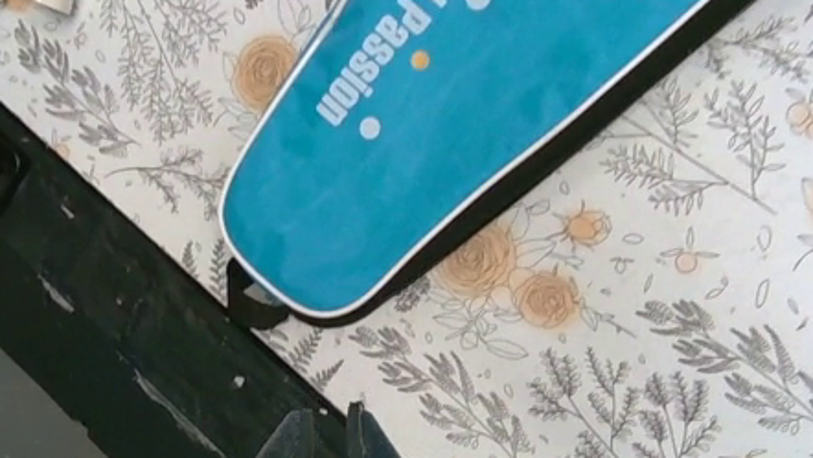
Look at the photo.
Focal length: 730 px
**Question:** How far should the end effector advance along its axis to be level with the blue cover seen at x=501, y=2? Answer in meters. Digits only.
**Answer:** 0.246

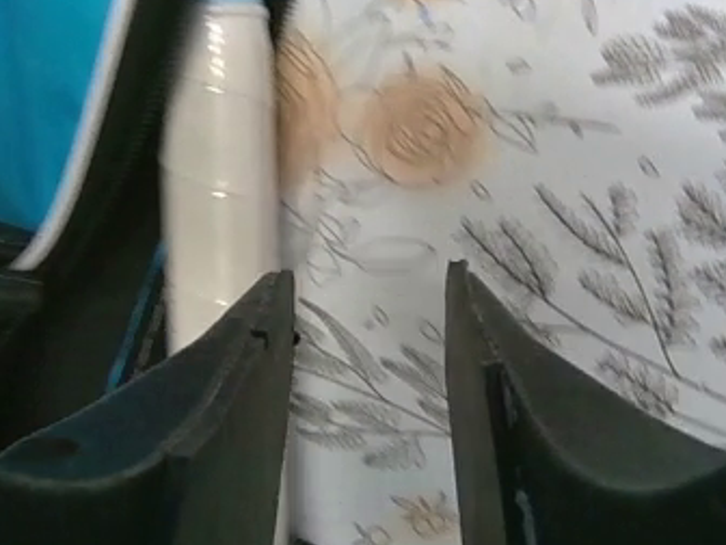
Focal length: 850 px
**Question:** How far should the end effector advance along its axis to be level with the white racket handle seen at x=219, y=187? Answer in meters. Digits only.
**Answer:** 0.045

